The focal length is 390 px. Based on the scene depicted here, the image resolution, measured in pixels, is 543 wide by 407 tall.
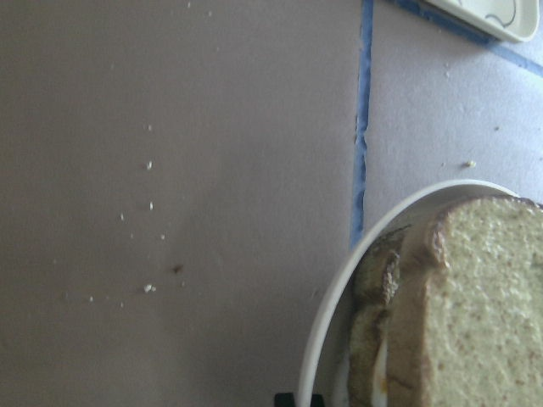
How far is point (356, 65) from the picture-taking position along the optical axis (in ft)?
0.843

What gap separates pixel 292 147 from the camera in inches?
9.04

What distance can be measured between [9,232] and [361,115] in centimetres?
20.3

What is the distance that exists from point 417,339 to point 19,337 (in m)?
0.156

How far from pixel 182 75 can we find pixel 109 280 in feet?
0.352

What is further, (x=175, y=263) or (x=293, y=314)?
(x=293, y=314)

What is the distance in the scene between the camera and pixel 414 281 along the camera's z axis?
137mm

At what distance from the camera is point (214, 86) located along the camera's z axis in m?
0.210

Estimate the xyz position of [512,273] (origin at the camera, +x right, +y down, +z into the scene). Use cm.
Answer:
(8.9, 2.5, 14.5)

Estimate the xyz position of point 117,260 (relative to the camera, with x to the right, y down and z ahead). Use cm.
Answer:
(-7.1, 2.5, 18.2)

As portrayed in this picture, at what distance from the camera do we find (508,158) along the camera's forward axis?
12.83 inches

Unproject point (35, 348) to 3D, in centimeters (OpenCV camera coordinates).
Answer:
(-9.9, 6.0, 16.4)

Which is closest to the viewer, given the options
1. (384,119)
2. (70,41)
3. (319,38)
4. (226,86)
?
(70,41)

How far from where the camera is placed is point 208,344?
19.8 cm

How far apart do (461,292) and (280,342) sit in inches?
4.39

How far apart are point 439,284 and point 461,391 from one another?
34 mm

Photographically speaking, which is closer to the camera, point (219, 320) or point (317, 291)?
point (219, 320)

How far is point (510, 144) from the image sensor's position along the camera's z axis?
0.328 meters

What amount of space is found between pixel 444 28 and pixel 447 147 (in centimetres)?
9.2

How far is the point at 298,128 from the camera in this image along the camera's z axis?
0.233m

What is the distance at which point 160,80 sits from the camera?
0.197 metres

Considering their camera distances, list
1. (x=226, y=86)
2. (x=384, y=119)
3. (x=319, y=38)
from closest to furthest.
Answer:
(x=226, y=86) → (x=319, y=38) → (x=384, y=119)
